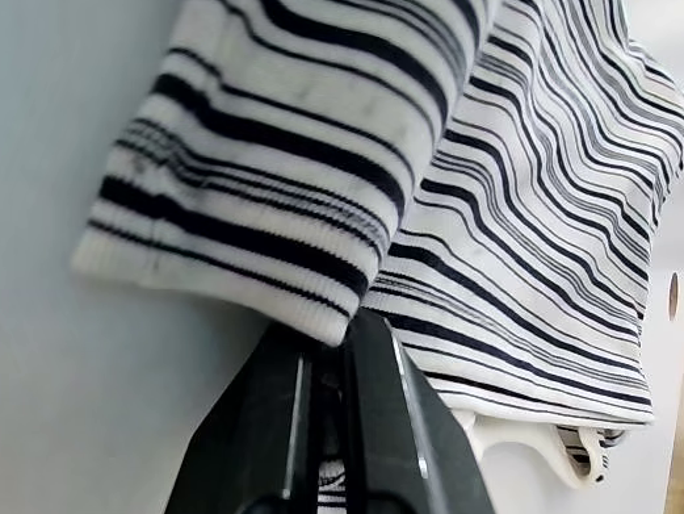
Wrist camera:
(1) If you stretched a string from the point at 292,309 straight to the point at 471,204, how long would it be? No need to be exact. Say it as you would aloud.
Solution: seven centimetres
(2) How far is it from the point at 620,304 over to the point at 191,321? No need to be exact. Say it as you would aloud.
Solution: twenty-one centimetres
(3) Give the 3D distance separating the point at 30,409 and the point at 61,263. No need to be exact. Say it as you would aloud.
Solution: three centimetres
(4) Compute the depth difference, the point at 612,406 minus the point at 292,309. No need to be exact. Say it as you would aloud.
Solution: twelve centimetres
